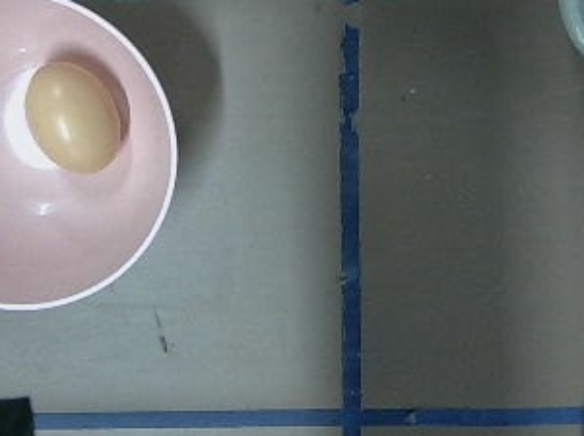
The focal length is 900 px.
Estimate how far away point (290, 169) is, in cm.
47.4
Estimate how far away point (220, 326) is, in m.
0.489
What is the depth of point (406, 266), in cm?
48.0
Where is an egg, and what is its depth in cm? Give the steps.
Pixel: (68, 103)
Endpoints: (52, 65), (94, 171)
Size in the image = √((94 - 52)² + (171 - 65)²) = 114 px
True size ≈ 5.7 cm
Depth = focal length × true size / size in the image = 900 × 5.7 / 114 = 45.0 cm
